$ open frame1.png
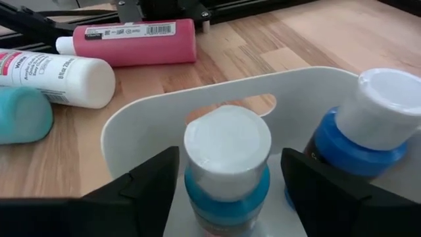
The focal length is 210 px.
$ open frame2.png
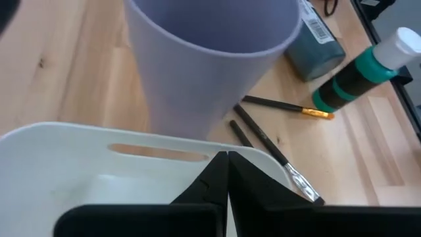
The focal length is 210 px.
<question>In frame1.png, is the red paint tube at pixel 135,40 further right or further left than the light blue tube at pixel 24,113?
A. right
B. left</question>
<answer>A</answer>
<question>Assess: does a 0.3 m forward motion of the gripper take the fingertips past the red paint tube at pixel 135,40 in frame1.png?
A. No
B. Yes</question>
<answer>B</answer>
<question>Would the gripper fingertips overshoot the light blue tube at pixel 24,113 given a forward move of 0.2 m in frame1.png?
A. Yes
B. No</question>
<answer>A</answer>
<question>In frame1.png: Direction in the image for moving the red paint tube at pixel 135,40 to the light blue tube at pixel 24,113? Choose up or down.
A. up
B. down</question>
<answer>B</answer>
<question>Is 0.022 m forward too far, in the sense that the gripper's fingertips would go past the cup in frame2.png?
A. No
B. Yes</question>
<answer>A</answer>
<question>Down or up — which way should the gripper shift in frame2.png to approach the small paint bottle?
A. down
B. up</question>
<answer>B</answer>
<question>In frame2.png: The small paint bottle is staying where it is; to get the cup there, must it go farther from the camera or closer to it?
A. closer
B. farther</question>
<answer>B</answer>
